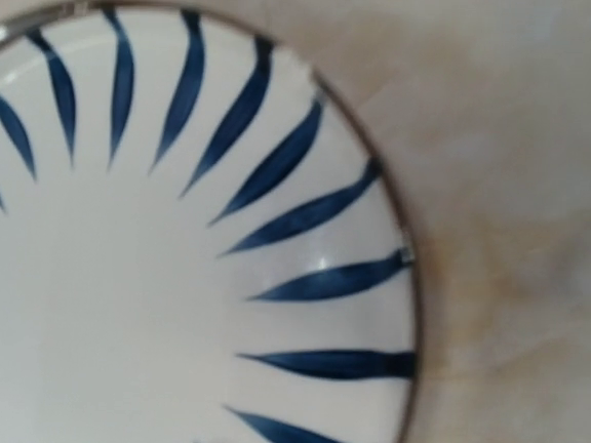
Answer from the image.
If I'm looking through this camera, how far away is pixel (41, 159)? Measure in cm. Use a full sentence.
Seen from the camera, pixel (41, 159) lies at a depth of 17 cm.

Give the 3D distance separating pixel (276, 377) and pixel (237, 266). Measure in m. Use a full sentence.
From pixel (276, 377) to pixel (237, 266) it is 0.03 m.

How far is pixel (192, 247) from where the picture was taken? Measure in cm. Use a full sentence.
In this image, the depth of pixel (192, 247) is roughly 16 cm.

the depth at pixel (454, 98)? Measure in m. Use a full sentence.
The depth of pixel (454, 98) is 0.17 m.

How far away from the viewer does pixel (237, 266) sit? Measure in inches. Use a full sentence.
The z-distance from the camera to pixel (237, 266) is 6 in.

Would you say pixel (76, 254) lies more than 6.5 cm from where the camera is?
yep

